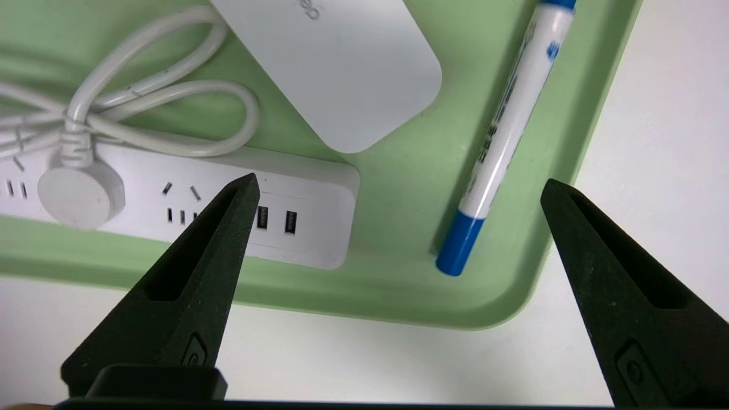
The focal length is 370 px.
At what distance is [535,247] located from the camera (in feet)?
0.705

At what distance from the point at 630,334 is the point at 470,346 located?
0.194 m

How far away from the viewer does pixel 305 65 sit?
0.155 m

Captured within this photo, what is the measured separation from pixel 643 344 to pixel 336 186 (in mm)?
128

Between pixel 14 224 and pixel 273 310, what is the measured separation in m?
0.166

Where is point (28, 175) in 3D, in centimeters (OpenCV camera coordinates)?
(-16.3, -1.5, 17.5)

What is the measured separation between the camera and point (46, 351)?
0.900 feet

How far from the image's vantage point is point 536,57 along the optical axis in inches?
6.30

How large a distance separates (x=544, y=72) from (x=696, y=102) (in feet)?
0.285

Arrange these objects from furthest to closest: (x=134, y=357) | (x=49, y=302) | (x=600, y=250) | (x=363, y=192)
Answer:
1. (x=49, y=302)
2. (x=363, y=192)
3. (x=600, y=250)
4. (x=134, y=357)

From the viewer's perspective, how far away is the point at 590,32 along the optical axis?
6.66 inches

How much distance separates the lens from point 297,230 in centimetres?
18.3

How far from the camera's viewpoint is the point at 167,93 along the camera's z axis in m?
0.176

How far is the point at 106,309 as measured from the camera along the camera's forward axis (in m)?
0.255

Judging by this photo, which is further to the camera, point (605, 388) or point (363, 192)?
point (605, 388)

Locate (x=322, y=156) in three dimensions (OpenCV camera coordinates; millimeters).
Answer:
(-24, -27, 199)

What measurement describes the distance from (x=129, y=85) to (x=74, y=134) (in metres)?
0.032

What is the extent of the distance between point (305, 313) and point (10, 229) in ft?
0.622

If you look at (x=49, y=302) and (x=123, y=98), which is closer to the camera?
(x=123, y=98)

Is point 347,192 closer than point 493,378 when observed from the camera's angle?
Yes

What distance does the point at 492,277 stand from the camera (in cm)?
22.8

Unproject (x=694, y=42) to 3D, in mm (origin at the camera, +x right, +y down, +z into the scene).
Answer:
(152, -77, 171)

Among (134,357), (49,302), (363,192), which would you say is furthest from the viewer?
(49,302)
